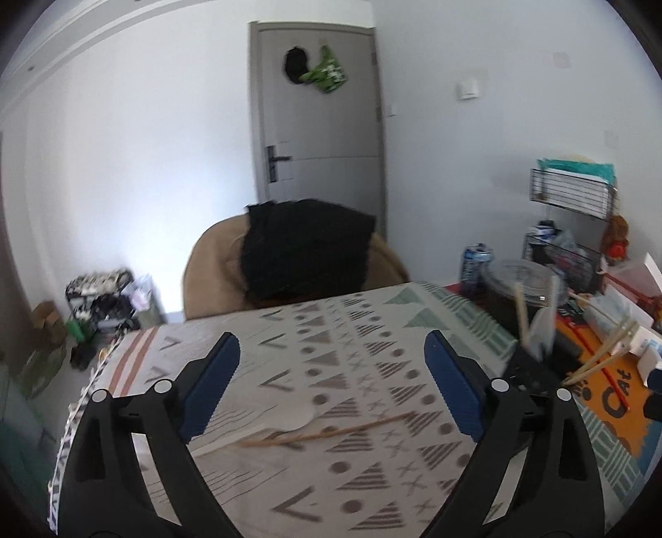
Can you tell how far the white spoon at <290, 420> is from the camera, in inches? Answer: 9.7
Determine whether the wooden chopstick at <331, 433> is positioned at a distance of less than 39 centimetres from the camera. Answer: yep
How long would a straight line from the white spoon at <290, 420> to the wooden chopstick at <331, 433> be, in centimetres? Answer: 4.9
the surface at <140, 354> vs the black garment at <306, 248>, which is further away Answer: black garment at <306, 248>
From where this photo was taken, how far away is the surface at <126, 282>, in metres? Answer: 1.314
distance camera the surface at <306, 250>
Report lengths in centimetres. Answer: 52.8
